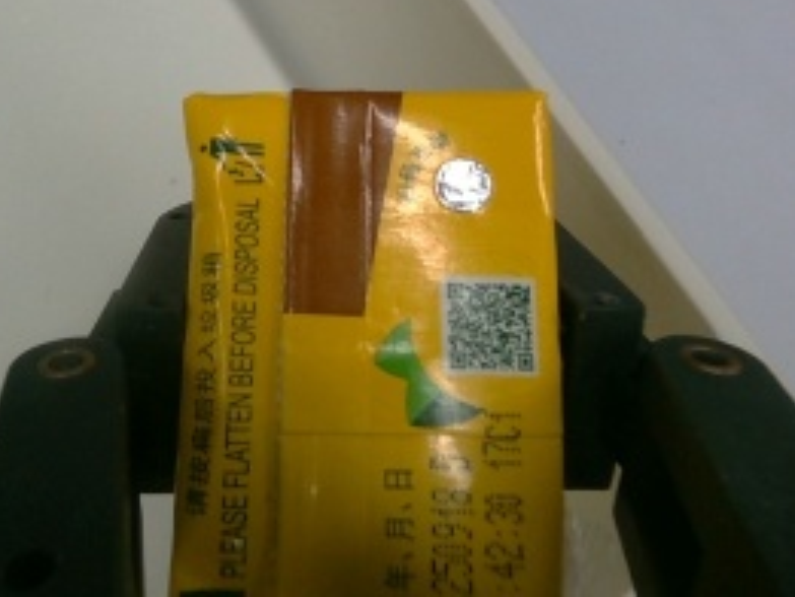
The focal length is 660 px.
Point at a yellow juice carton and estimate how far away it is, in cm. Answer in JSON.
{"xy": [370, 427], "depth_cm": 7.1}
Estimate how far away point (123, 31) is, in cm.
21.4
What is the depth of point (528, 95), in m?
0.080
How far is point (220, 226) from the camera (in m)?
0.078
